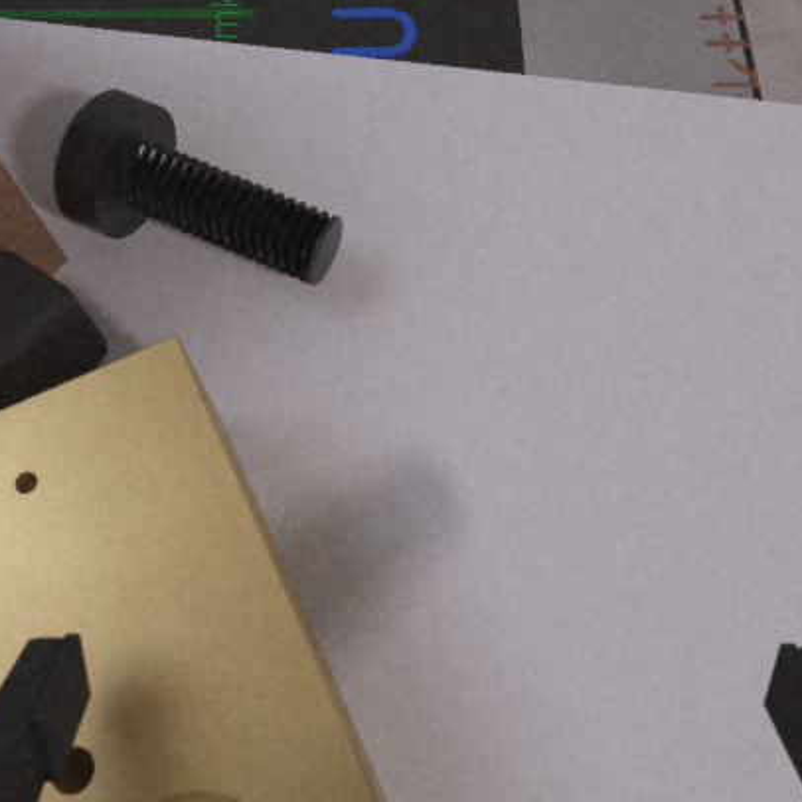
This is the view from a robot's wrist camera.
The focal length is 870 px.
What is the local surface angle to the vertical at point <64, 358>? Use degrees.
0 degrees
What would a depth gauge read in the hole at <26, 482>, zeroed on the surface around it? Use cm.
0.5 cm
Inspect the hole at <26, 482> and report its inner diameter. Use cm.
0.4 cm
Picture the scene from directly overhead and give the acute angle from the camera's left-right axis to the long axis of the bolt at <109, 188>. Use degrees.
24 degrees
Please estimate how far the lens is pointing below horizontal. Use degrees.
71 degrees
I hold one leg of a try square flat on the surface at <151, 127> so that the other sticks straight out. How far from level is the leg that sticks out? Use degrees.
0 degrees
